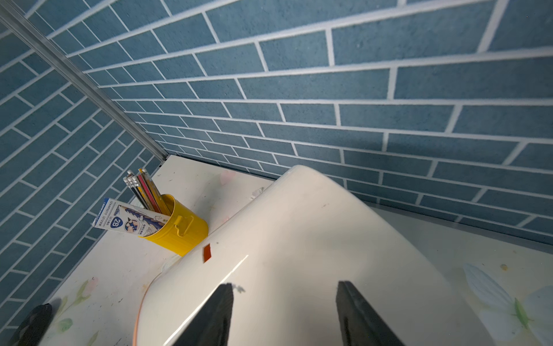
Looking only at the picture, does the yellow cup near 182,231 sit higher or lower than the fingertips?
higher

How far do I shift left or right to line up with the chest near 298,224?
0.012 metres to the right

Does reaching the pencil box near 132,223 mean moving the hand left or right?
left

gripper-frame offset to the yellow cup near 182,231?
0.204 metres to the left; 0.183 metres down; 0.251 metres forward

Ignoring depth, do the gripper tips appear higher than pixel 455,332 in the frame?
yes

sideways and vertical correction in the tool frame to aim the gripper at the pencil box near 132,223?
0.276 metres to the left; 0.141 metres down

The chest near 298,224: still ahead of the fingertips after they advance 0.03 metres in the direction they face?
yes

